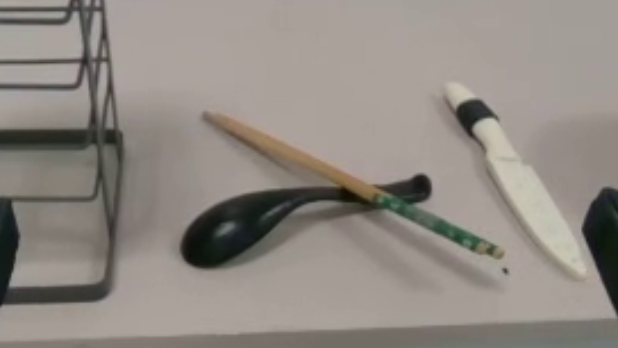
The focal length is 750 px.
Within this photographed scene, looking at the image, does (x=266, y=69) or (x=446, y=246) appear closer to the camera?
(x=446, y=246)

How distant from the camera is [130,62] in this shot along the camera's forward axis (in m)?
0.599

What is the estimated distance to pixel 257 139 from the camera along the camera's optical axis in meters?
0.502

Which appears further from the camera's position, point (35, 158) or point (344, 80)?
point (344, 80)

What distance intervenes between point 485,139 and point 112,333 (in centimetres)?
29.1

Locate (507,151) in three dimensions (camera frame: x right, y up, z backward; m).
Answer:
(0.132, 0.014, -0.514)

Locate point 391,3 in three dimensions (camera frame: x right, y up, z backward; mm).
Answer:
(76, 157, -728)

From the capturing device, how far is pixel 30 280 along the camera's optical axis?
1.269ft

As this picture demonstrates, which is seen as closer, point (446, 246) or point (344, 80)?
point (446, 246)

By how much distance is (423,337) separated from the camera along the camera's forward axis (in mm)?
390

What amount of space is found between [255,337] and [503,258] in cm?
15.7

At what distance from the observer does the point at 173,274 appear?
0.402 m

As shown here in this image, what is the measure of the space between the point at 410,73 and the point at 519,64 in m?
0.098

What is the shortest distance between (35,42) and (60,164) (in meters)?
0.185

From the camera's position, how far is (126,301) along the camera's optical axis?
382 millimetres

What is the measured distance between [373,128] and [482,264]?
0.488 ft

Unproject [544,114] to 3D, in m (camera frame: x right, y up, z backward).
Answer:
(0.174, 0.042, -0.580)

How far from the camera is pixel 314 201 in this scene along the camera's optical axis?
1.426 ft

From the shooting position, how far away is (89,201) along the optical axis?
44.3 cm

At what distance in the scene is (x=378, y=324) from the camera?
0.385m

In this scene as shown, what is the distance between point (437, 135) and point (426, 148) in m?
0.021
